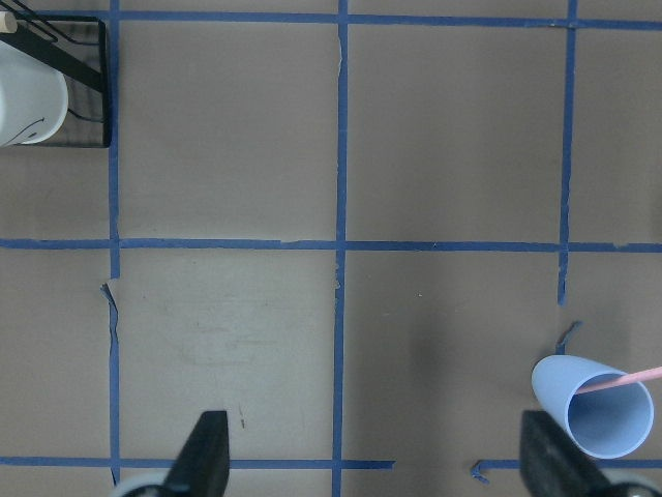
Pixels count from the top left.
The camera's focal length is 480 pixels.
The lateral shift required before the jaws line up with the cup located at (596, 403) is 0.253 metres right.
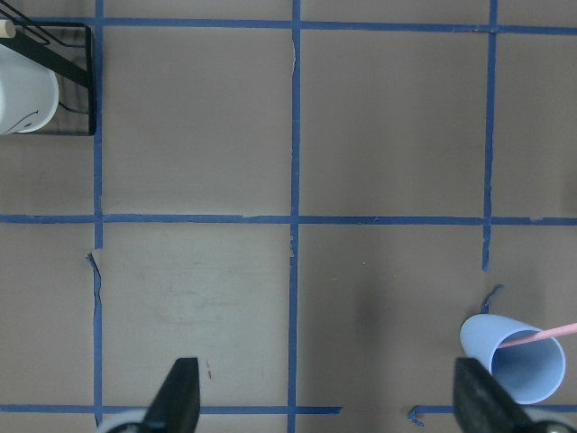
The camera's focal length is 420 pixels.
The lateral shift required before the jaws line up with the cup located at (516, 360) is 0.248 metres right.
